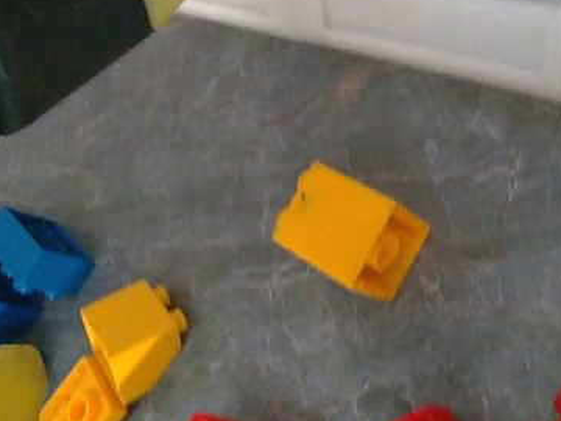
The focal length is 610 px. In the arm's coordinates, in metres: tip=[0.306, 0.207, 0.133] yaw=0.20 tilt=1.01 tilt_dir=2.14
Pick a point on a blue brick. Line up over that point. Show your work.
Blue brick: at (35, 248)
Where the gripper would land: (544, 410)
Offset right in the picture ≈ -0.217 m
Offset up in the picture ≈ 0.074 m
Picture right, in the arm's axes = (cos(yaw), sin(yaw)) = (cos(0.20), sin(0.20)) = (0.980, 0.199)
Picture up, in the arm's axes = (-sin(yaw), cos(yaw)) = (-0.199, 0.980)
Move = offset right * picture right + offset up * picture up = -0.217 * (0.980, 0.199) + 0.074 * (-0.199, 0.980) = (-0.227, 0.029) m
New position = tip + move = (0.306, 0.207) + (-0.227, 0.029) = (0.079, 0.236) m
Length of the move = sqrt((-0.227)^2 + 0.029^2) = 0.229 m
Lined up before moving (within 0.02 m)? 0.229 >= 0.02, so no
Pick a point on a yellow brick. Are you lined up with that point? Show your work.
Yellow brick: at (349, 229)
Where the gripper would land: (544, 410)
Offset right in the picture ≈ -0.048 m
Offset up in the picture ≈ 0.056 m
Picture right, in the arm's axes = (cos(yaw), sin(yaw)) = (cos(0.20), sin(0.20)) = (0.980, 0.199)
Picture up, in the arm's axes = (-sin(yaw), cos(yaw)) = (-0.199, 0.980)
Move = offset right * picture right + offset up * picture up = -0.048 * (0.980, 0.199) + 0.056 * (-0.199, 0.980) = (-0.058, 0.045) m
New position = tip + move = (0.306, 0.207) + (-0.058, 0.045) = (0.248, 0.252) m
Length of the move = sqrt((-0.058)^2 + 0.045^2) = 0.073 m
Lined up (within 0.02 m)? 0.073 >= 0.02, so no
